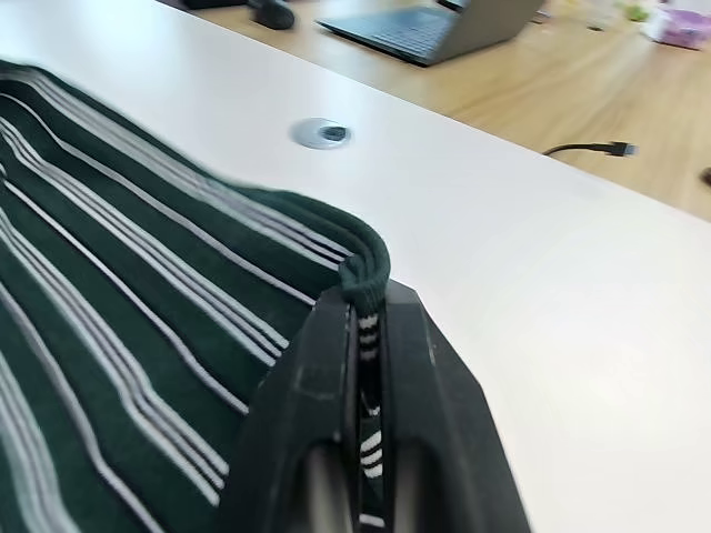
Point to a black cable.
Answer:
[588,148]

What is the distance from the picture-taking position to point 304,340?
0.223 feet

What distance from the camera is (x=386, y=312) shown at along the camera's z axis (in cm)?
7.4

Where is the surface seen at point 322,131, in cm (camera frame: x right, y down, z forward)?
(-3.5, -14.9, 33.0)

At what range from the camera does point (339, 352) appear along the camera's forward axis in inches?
2.58

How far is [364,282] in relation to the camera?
0.08 metres

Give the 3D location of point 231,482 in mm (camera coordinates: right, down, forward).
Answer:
(-20, 31, 53)

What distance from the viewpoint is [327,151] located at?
12.06 inches

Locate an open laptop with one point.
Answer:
(433, 27)

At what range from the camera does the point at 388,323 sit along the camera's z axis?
2.79 inches

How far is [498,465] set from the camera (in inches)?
2.07

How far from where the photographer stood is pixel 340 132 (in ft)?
1.09
